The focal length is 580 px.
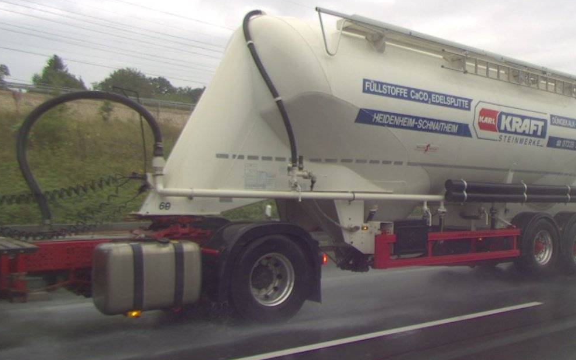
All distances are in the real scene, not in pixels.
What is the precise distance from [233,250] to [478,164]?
4.43m

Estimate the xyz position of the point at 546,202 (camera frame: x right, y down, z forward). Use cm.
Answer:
(498, 40, 1053)

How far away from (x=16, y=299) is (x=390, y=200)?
4852 millimetres

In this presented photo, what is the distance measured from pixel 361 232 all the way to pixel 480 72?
10.1 feet

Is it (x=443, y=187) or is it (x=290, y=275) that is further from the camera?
(x=443, y=187)

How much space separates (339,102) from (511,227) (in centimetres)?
421

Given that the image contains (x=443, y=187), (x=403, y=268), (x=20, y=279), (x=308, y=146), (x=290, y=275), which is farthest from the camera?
(x=403, y=268)

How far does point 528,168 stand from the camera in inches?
379

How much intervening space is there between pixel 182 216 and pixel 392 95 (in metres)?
3.15

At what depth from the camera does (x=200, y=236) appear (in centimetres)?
643

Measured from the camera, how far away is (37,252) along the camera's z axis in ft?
18.3

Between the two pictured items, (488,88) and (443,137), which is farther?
(488,88)

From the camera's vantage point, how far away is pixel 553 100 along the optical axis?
9.98 meters

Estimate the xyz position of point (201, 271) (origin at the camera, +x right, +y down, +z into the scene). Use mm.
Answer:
(-889, 934, 6314)

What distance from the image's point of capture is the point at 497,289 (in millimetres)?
8614

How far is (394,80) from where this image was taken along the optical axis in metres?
7.77

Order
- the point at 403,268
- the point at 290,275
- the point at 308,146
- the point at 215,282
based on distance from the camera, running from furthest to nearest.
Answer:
the point at 403,268 > the point at 308,146 > the point at 290,275 > the point at 215,282

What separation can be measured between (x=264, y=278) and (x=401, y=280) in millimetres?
2197

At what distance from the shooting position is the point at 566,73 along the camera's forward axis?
10201 millimetres

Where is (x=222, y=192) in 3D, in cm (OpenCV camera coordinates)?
(-76, 14, 711)

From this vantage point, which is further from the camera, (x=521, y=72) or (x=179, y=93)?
(x=521, y=72)

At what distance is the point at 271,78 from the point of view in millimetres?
7751

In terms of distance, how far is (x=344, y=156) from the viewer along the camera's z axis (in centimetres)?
796
